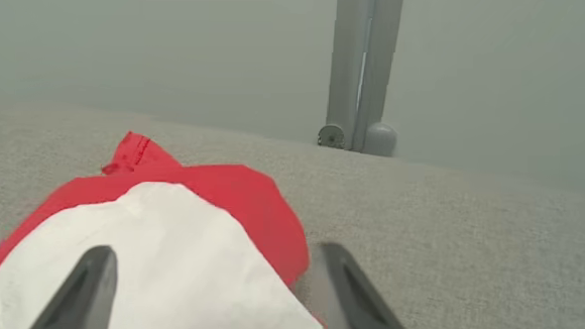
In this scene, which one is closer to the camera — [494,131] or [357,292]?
[357,292]

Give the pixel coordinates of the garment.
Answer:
(179, 314)

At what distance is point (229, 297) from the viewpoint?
0.151 meters

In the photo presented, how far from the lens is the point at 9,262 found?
0.168 metres

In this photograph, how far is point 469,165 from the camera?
695mm

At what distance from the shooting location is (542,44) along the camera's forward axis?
60.3 cm

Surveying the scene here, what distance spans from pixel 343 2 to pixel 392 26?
0.064 meters

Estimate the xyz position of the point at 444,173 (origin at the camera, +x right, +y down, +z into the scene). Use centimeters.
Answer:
(10.4, 0.7, 37.6)

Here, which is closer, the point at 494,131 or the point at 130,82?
the point at 494,131

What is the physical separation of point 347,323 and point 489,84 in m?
0.605

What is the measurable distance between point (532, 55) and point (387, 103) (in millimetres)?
162

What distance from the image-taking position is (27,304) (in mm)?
155

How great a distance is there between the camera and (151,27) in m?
0.700

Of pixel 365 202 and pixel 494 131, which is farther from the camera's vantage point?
pixel 494 131

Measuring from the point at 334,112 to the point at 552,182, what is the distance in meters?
0.278

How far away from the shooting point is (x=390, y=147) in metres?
0.716

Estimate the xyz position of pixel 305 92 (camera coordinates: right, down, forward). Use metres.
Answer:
(0.014, -0.094, 0.694)

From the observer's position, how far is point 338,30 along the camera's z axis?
0.646 metres
